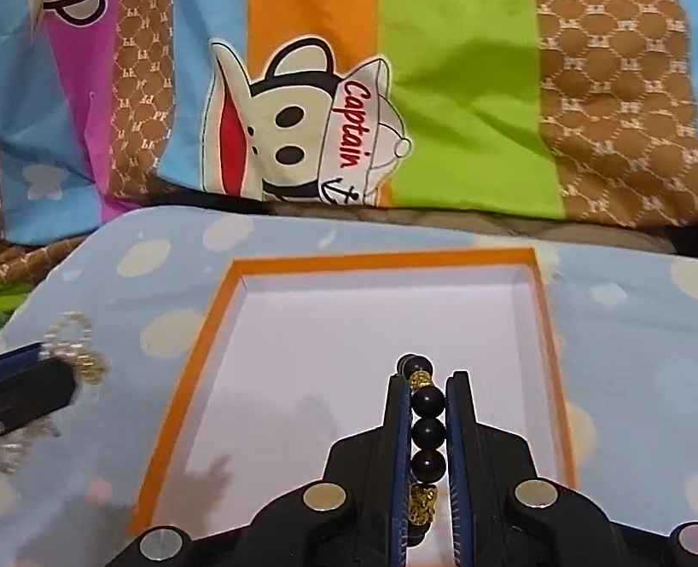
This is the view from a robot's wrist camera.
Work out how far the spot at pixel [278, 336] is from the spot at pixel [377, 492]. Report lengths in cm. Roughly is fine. About 27 centimeters
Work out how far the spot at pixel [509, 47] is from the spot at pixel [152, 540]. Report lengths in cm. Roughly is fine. About 45 centimeters
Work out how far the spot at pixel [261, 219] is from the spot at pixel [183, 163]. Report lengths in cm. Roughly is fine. About 15 centimeters
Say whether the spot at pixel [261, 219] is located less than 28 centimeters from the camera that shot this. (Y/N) N
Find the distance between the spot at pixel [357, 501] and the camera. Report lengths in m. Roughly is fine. About 0.08 meters
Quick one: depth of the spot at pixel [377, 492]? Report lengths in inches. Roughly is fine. About 3 inches
